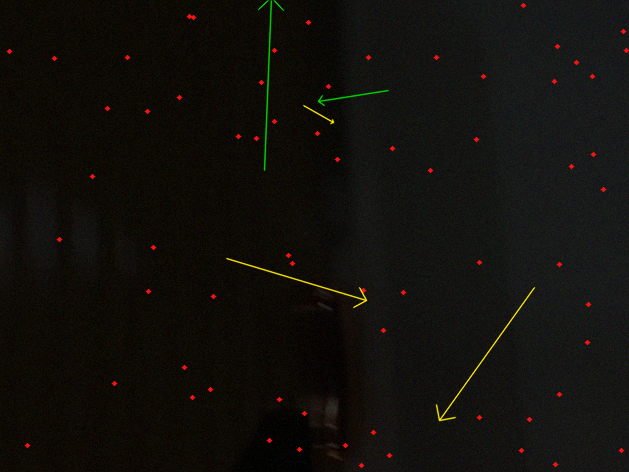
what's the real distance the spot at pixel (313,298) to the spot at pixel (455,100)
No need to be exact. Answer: About 12 centimetres apart.
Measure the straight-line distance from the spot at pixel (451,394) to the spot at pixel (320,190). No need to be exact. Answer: Roughly 8 centimetres in a straight line.
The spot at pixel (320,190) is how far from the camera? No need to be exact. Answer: Estimated at 23 centimetres.
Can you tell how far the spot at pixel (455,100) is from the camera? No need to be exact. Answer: Maybe 32 centimetres.
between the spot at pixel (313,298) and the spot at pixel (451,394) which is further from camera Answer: My answer is the spot at pixel (451,394).
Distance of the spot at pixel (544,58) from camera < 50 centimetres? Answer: Yes.
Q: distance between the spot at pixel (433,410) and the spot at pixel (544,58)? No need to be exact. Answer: Around 15 centimetres.
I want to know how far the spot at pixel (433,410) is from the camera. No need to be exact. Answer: It's about 26 centimetres away.
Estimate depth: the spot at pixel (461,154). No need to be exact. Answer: Maybe 31 centimetres.
